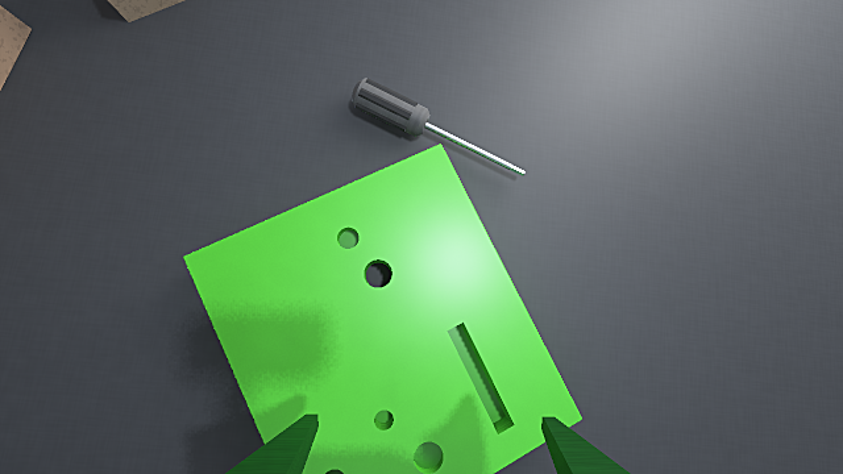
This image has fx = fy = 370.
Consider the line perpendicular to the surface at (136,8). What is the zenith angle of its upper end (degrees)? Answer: 90
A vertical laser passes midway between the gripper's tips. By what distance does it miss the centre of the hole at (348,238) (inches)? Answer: 3.4
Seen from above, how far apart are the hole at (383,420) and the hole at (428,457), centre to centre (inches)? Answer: 1.2
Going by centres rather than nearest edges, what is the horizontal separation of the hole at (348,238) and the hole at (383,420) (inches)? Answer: 4.0
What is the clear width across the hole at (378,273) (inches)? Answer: 0.6
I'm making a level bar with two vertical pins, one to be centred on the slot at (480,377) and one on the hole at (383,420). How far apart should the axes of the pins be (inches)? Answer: 2.2
